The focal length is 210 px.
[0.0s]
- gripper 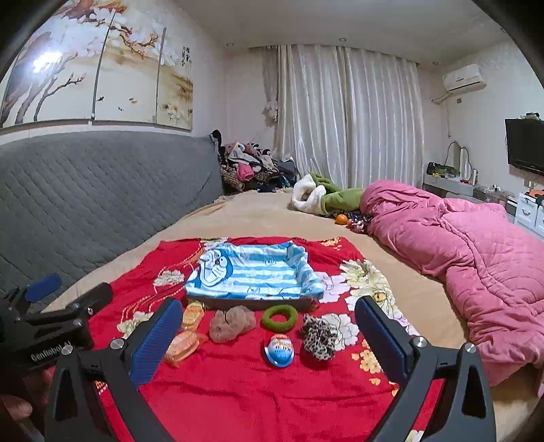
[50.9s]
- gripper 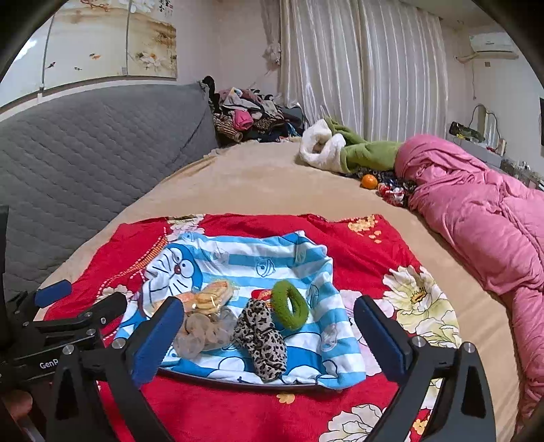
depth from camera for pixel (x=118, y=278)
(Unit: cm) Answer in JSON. {"estimate_cm": 34.4}
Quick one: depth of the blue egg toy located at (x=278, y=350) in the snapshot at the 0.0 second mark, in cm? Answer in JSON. {"estimate_cm": 30.9}
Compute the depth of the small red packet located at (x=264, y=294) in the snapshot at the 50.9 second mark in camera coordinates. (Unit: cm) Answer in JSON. {"estimate_cm": 28.6}
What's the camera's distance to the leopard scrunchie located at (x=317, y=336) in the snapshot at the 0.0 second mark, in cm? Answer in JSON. {"estimate_cm": 33.8}
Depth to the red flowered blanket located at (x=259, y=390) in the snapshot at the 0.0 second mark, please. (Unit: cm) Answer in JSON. {"estimate_cm": 26.1}
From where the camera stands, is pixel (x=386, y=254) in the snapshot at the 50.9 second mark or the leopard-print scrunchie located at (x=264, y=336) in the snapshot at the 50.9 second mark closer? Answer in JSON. {"estimate": "leopard-print scrunchie located at (x=264, y=336) in the snapshot at the 50.9 second mark"}
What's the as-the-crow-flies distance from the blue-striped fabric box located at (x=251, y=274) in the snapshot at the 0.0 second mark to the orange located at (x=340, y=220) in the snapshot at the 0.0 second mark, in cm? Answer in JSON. {"estimate_cm": 65.9}
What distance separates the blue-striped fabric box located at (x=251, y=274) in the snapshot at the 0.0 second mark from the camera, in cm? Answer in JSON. {"estimate_cm": 60.9}
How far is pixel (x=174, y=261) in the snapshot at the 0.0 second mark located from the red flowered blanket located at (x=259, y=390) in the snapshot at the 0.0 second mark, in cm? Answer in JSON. {"estimate_cm": 53.3}
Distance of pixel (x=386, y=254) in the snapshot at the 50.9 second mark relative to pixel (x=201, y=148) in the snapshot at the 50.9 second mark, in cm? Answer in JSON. {"estimate_cm": 135.9}
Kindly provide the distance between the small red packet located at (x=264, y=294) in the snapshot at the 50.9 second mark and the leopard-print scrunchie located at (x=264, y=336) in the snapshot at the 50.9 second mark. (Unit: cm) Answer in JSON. {"estimate_cm": 7.0}
